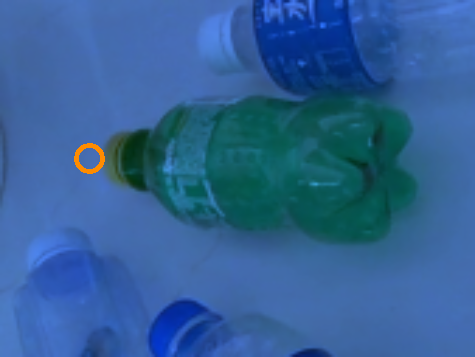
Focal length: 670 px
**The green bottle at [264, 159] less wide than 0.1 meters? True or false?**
True.

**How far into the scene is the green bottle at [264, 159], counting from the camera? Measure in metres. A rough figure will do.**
Approximately 0.26 meters.

